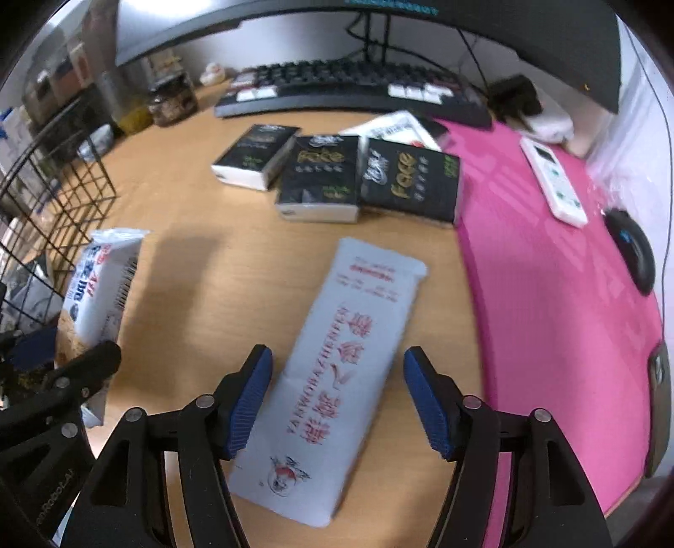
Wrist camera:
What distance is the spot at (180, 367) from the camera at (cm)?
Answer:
approx. 12.1 cm
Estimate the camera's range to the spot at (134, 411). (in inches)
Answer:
approx. 2.4 in
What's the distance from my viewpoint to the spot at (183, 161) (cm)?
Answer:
approx. 20.1 cm
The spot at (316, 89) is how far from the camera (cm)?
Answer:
approx. 21.6 cm
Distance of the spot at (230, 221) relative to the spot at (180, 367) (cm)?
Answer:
approx. 10.0 cm
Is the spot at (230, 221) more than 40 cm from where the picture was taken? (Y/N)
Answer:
N
